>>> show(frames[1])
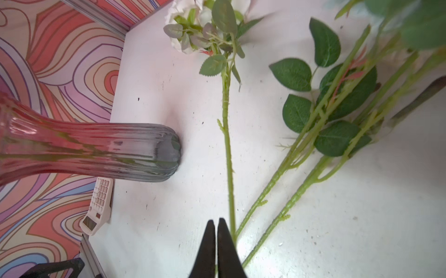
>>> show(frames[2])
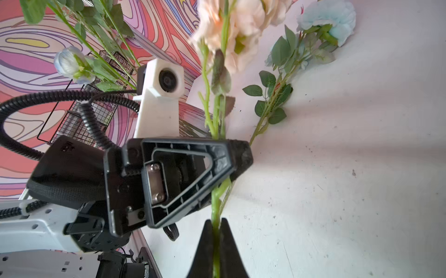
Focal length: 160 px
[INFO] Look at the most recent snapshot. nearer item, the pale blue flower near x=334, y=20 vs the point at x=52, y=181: point at x=52, y=181
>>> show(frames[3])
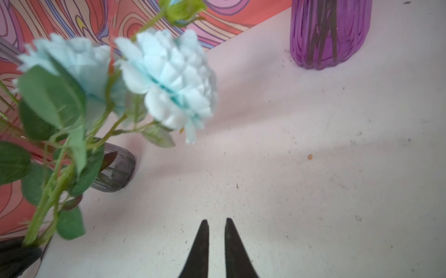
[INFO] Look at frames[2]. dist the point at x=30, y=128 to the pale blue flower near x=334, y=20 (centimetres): 88.0
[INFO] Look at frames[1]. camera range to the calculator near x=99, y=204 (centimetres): 46.1
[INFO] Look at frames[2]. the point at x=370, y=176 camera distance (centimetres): 16.6
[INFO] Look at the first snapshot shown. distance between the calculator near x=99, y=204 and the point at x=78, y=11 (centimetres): 58.8
